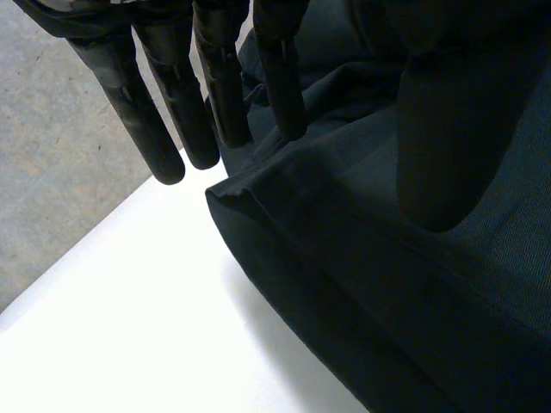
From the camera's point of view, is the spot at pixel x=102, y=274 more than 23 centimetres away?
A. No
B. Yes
B. Yes
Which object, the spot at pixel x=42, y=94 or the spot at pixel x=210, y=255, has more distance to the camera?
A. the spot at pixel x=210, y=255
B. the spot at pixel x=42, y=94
B. the spot at pixel x=42, y=94
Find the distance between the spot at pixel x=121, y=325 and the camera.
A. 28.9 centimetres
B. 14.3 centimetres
A. 28.9 centimetres
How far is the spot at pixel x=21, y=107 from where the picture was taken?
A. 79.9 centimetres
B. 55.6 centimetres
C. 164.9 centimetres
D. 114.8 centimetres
B. 55.6 centimetres
